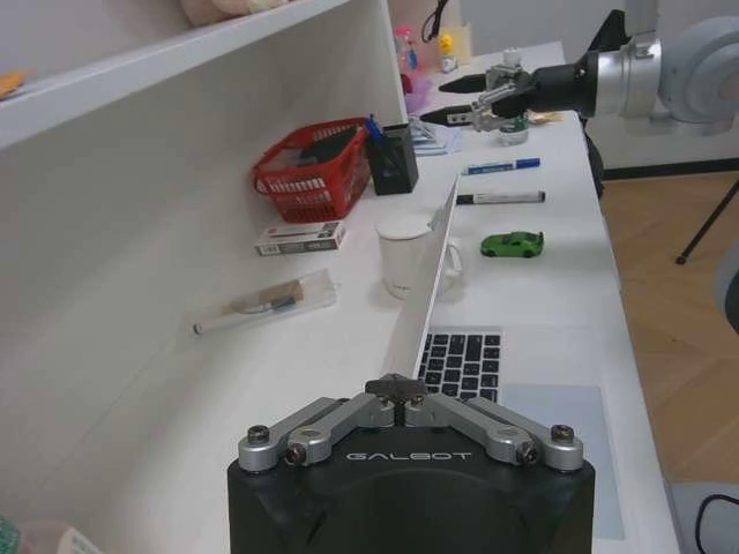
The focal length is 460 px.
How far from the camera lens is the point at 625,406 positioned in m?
0.378

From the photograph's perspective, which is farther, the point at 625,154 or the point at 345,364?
the point at 625,154

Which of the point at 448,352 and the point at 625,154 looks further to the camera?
the point at 625,154

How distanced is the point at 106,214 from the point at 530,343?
502mm

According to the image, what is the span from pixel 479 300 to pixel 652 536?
28.4 cm

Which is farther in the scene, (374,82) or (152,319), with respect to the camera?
(374,82)

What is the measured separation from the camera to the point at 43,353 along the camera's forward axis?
1.546 ft

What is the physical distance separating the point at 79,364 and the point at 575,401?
51.7cm

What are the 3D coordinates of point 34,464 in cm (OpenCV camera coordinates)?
(-34.2, 18.5, 45.8)

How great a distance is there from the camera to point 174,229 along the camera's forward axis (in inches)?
25.26

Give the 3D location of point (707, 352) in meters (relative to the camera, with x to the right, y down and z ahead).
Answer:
(0.917, 0.191, 1.228)

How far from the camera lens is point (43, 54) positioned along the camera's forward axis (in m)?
0.485

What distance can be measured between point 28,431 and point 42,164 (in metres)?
0.273

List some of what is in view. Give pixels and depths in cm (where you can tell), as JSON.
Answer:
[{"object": "basket", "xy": [310, 169]}, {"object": "toy car", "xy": [513, 244], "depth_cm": 59.0}]

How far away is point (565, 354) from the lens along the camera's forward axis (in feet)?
1.426

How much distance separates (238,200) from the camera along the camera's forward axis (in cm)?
78.2

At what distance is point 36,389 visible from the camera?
465 millimetres

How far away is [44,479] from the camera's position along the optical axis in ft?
1.529
